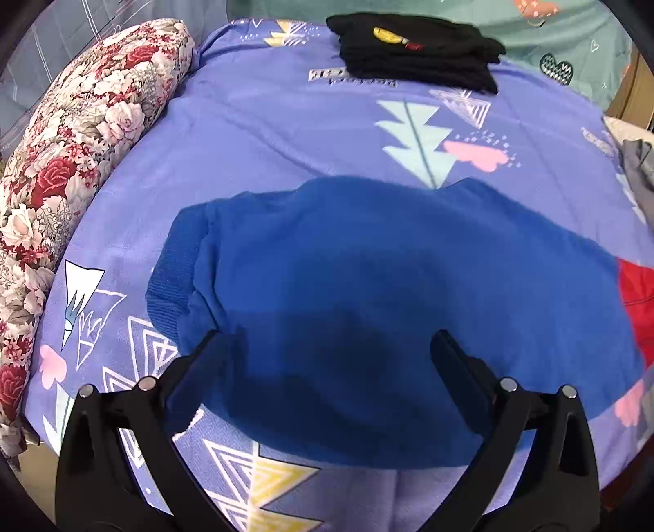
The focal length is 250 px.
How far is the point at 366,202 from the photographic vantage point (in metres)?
0.161

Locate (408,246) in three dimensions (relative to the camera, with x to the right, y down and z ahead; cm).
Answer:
(5.0, -0.9, 14.8)

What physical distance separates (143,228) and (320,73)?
327 mm

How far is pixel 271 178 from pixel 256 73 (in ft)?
0.855

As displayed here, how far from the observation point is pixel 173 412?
58 millimetres

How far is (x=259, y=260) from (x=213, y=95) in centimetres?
35.0

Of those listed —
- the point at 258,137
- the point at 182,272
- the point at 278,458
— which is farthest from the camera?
the point at 258,137

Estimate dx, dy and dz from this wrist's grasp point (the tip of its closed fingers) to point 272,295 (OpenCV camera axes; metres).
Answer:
(-0.028, -0.016, -0.001)

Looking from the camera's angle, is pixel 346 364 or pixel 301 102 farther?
pixel 301 102

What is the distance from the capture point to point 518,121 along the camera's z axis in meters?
0.267

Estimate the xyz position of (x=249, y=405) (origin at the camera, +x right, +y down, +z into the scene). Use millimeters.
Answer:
(-38, 72, 106)

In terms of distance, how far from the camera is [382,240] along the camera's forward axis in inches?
5.81

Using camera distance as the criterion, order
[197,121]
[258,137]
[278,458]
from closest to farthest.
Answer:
[278,458] < [258,137] < [197,121]

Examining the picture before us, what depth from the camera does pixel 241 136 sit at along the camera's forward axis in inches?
10.22

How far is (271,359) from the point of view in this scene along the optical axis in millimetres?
116

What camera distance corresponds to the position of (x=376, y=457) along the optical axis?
0.318 feet

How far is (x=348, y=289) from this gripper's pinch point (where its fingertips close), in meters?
0.023

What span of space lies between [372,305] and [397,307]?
0.047ft

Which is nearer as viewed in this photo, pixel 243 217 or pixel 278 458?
pixel 278 458

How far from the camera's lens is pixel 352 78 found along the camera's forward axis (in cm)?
29.3

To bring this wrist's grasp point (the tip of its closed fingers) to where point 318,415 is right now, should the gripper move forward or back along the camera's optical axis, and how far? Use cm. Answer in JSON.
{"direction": "back", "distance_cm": 2.5}

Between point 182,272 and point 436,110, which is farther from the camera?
point 436,110

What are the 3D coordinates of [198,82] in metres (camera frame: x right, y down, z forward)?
(-0.248, -0.345, 0.350)

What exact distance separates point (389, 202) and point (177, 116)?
1.186 ft

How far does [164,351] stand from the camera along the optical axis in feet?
0.488

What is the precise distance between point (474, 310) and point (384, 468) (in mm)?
109

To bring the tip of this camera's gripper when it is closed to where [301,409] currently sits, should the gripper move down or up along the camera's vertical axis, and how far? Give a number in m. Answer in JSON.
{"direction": "down", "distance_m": 0.038}
